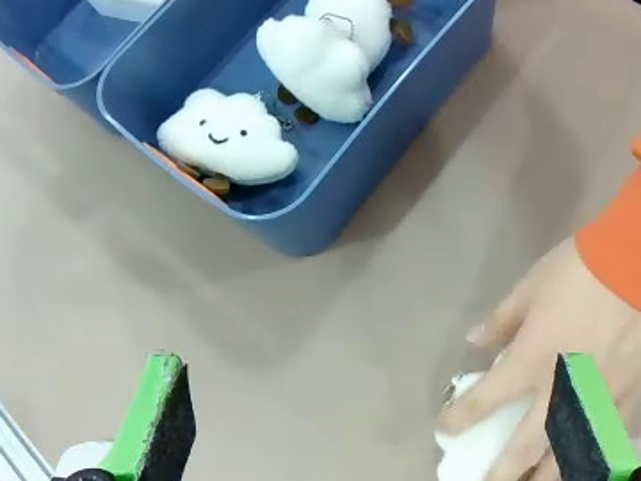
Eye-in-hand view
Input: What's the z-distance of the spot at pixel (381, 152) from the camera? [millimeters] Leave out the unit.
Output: 442
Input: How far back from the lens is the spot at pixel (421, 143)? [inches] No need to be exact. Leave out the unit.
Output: 19
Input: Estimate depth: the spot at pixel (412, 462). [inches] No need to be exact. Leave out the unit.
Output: 16
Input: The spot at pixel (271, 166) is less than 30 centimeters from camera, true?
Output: no
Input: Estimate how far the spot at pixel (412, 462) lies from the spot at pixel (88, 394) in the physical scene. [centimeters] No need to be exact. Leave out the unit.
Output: 25
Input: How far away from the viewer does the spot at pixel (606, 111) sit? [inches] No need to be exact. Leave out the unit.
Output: 18
